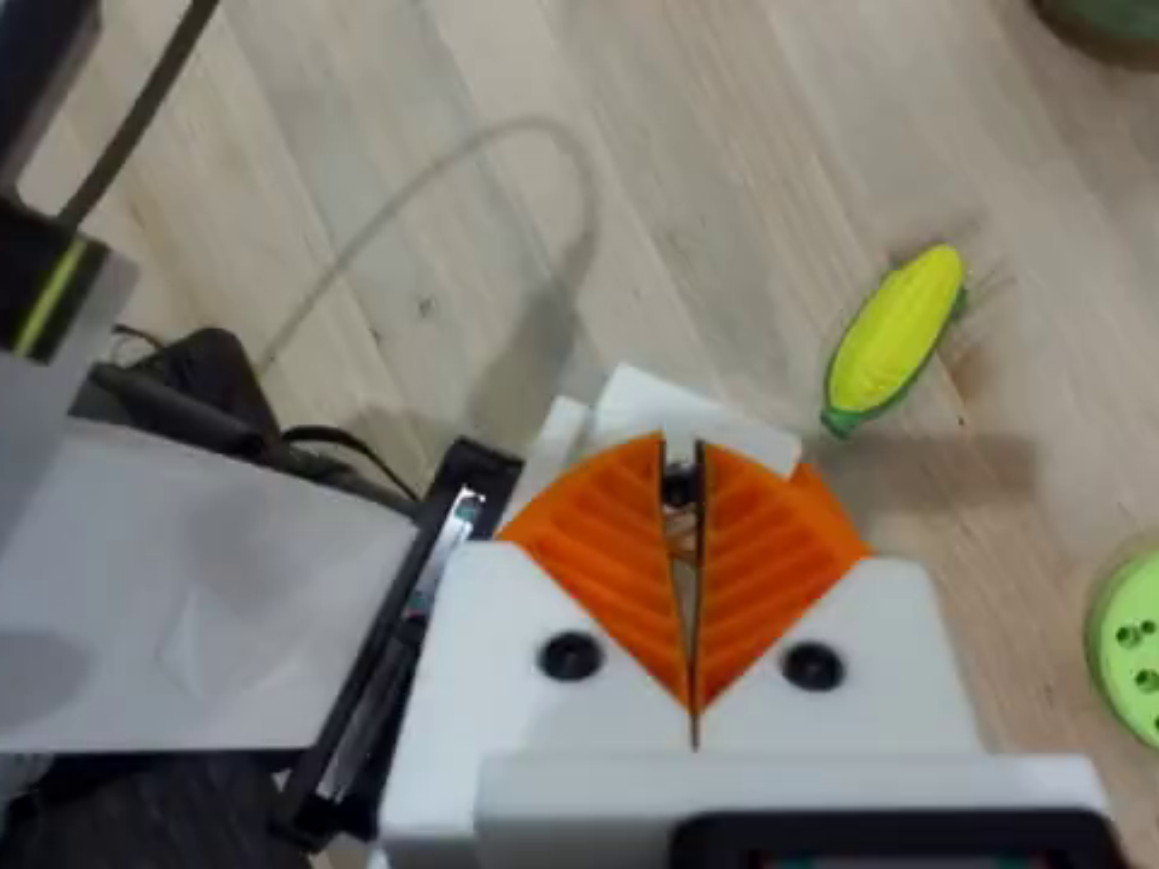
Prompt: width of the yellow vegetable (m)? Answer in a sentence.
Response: The physical width of the yellow vegetable comes out to 0.037m.

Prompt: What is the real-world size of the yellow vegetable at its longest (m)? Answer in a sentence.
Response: The overall length of the yellow vegetable works out to 0.095m.

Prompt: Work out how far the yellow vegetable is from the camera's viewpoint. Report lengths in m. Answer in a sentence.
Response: Judging by eye, the yellow vegetable is 0.367m from the camera.

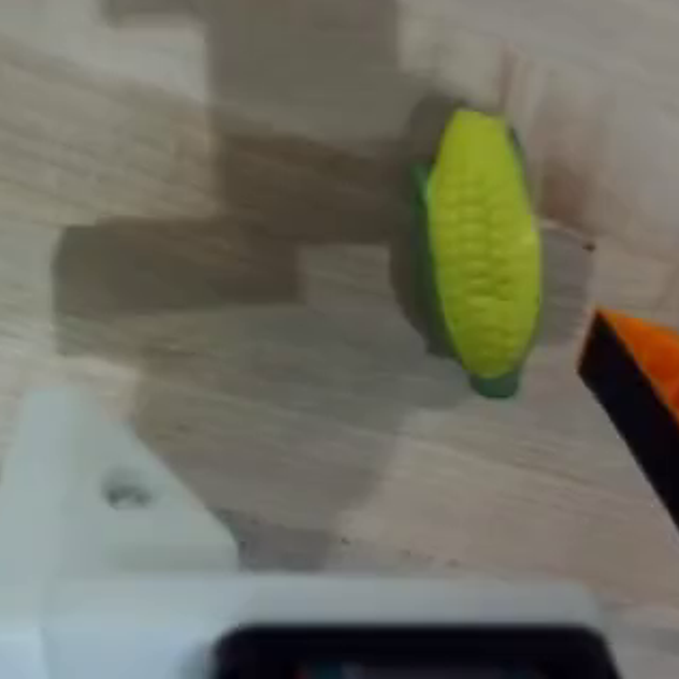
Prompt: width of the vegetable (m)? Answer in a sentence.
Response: The physical width of the vegetable comes out to 0.034m.

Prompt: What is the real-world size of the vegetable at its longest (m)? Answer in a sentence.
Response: The overall length of the vegetable works out to 0.093m.

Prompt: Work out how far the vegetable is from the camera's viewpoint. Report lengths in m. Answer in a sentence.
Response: Judging by eye, the vegetable is 0.238m from the camera.

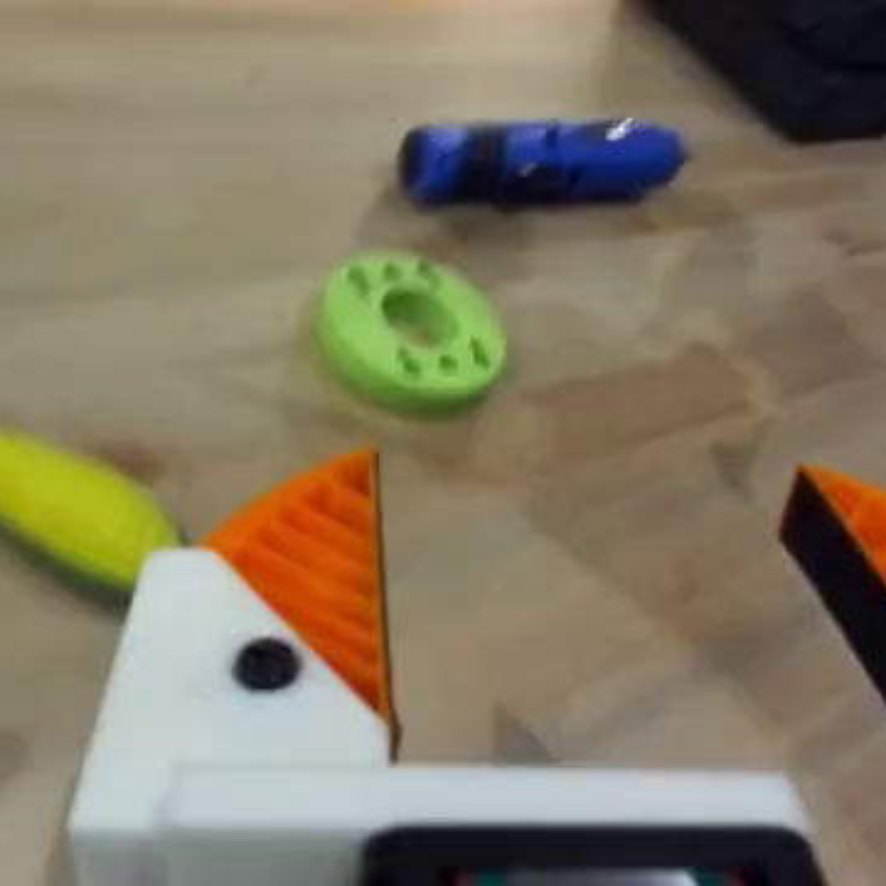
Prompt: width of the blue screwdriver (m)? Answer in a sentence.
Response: The physical width of the blue screwdriver comes out to 0.049m.

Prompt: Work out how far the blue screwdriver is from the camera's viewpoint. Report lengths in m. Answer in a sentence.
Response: Judging by eye, the blue screwdriver is 0.497m from the camera.

